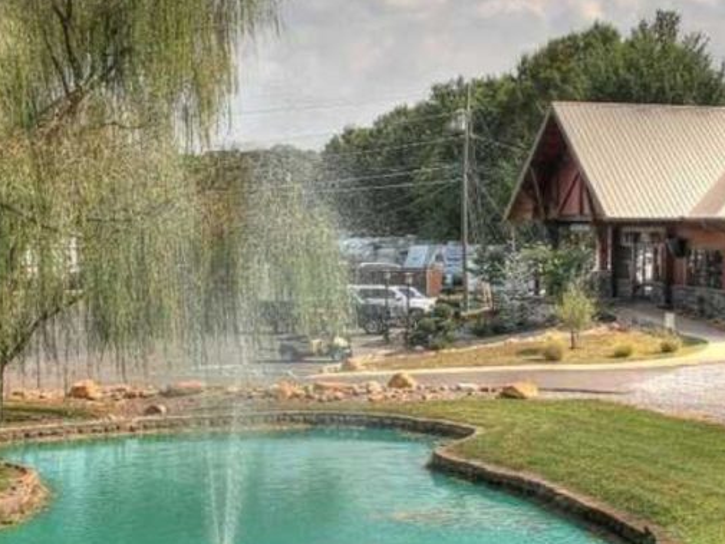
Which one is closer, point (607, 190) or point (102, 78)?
point (102, 78)

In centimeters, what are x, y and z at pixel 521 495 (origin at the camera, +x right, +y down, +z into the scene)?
(203, 284, 1636)

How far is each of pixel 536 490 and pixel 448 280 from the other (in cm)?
3398

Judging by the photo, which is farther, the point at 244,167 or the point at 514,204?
the point at 514,204

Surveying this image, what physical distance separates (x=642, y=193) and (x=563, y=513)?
24329 millimetres

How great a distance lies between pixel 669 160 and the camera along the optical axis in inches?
1570

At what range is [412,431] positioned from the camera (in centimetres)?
2137

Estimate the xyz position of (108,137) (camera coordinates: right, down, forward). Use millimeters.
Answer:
(-3623, -1956, 18954)

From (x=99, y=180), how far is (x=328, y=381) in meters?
9.18

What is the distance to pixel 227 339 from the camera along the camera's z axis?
27669mm

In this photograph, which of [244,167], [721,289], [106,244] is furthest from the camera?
[721,289]

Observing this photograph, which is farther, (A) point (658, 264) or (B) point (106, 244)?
(A) point (658, 264)

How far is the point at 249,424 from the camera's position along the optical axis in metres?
22.6

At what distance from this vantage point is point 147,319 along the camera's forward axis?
804 inches

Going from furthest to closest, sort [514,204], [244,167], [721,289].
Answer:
1. [514,204]
2. [721,289]
3. [244,167]

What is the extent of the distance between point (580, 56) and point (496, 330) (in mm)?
33502

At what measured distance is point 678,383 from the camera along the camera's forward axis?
23822mm

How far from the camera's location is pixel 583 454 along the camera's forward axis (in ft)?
56.6

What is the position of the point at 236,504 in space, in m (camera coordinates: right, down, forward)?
(-1.59, 2.98, 17.00)

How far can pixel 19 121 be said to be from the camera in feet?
60.4

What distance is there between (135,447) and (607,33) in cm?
5267

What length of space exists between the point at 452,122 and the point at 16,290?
5919cm

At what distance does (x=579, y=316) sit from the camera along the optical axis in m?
31.2
